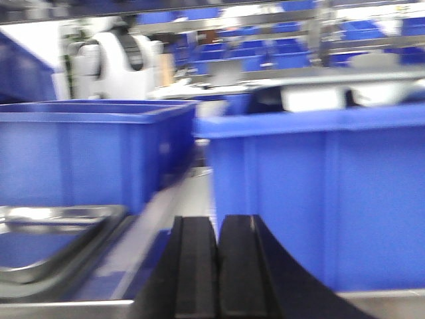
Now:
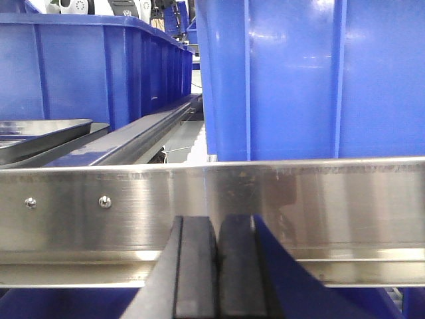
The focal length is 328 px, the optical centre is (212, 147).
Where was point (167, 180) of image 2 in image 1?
hidden
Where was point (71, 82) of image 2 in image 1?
[92, 170]
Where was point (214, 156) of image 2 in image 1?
hidden
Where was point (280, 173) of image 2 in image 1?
hidden
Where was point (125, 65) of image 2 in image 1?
[141, 153]
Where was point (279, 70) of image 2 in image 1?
[283, 214]
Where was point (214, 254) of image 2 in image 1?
on the gripper
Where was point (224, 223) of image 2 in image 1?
on the gripper
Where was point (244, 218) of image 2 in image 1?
on the gripper
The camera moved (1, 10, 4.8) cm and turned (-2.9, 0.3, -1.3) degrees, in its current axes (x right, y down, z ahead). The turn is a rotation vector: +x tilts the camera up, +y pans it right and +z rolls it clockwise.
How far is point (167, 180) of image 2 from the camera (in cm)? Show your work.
Match in image 1: hidden, so can't triangulate
Estimated depth ≈ 23.8 cm
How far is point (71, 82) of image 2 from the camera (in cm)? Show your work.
Match in image 1: (92, 170)
Lens distortion: small
With the camera's turn undone = (92, 170) rotated by (2.9, -0.3, 1.3) degrees = (90, 151)
Shift in y = 151 − 82 = 69 px
Pixels from centre = 151 − 147 = 4 px
Depth = (focal length × move down − pixels from centre × move ahead) / shift = (328 × 10 − 4 × 4.8) / 69 = (3280 − 19.2) / 69 = 3260.8 / 69 = 47.3 cm
